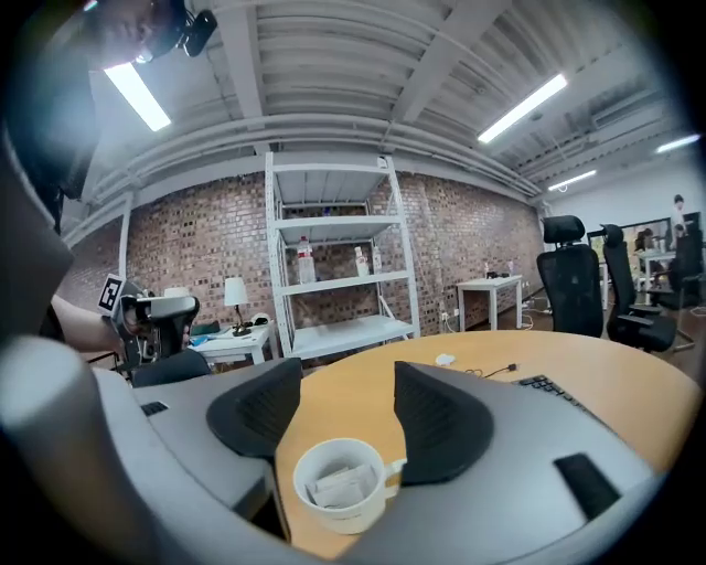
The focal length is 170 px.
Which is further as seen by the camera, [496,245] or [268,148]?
[496,245]

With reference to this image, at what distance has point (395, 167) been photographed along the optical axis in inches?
70.63

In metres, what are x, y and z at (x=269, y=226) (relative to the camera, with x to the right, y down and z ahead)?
(-0.500, -0.330, 0.926)

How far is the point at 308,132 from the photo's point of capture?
1262 millimetres

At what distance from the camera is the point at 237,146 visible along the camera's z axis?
1.18 metres

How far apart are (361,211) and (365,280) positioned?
990 millimetres

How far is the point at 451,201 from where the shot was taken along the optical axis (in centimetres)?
201.8

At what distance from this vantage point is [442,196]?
198.6 centimetres

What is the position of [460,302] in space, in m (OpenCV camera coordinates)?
(1.440, 0.289, 1.987)

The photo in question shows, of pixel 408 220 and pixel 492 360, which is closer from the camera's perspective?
pixel 492 360

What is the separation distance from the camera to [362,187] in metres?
1.34

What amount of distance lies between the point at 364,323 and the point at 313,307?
1.702 feet

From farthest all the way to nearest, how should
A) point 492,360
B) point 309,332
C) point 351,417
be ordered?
point 309,332 → point 492,360 → point 351,417

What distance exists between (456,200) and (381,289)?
1.77 meters

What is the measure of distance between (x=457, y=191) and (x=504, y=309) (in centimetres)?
215.3

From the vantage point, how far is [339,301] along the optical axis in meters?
1.64

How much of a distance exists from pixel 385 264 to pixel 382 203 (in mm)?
701

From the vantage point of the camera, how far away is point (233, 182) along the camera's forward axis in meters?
1.42

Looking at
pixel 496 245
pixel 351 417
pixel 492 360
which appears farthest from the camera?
pixel 496 245

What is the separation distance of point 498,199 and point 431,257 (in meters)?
2.12

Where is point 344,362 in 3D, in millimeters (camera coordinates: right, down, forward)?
(-25, 272, 526)

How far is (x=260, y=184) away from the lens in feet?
4.88

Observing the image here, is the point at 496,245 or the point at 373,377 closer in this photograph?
the point at 373,377
